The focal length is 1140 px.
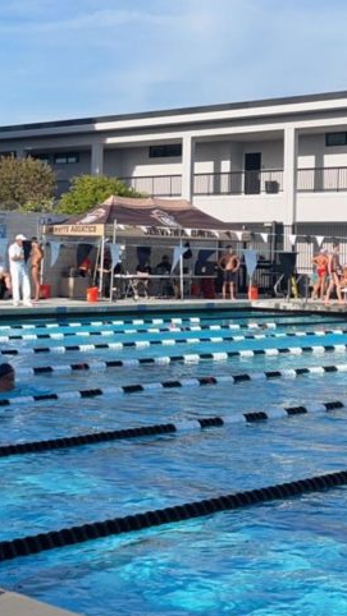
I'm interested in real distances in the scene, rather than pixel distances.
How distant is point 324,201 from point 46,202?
9496mm

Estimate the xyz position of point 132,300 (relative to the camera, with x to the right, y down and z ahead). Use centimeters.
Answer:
(-98, -19, 2762)

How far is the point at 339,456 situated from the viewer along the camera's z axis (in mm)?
9528

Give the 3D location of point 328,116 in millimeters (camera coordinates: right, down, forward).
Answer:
(5330, -6569, 38578)

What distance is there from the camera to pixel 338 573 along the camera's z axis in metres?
6.41

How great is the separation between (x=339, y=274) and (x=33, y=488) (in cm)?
2082

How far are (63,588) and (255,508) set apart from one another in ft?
6.70

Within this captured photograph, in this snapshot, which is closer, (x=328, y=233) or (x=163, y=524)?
(x=163, y=524)

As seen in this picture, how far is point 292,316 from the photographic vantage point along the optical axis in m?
26.2

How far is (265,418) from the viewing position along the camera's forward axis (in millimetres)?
11216

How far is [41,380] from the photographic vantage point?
14018 millimetres

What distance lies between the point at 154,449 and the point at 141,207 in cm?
1847

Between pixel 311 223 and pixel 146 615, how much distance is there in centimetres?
3390

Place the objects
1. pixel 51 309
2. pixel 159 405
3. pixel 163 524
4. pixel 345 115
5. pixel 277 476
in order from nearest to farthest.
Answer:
pixel 163 524, pixel 277 476, pixel 159 405, pixel 51 309, pixel 345 115

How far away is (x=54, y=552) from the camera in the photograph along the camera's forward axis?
657 centimetres

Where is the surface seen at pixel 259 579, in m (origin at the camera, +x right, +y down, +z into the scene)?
(0.47, 1.45, 6.32)

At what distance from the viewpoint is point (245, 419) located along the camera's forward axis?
36.3 ft

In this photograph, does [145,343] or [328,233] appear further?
[328,233]

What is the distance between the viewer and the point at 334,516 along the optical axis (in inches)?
298

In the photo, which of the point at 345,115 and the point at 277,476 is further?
the point at 345,115

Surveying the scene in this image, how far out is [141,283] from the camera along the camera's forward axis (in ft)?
94.8

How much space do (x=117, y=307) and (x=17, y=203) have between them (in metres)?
15.5

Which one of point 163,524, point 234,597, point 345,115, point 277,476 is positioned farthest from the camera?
point 345,115
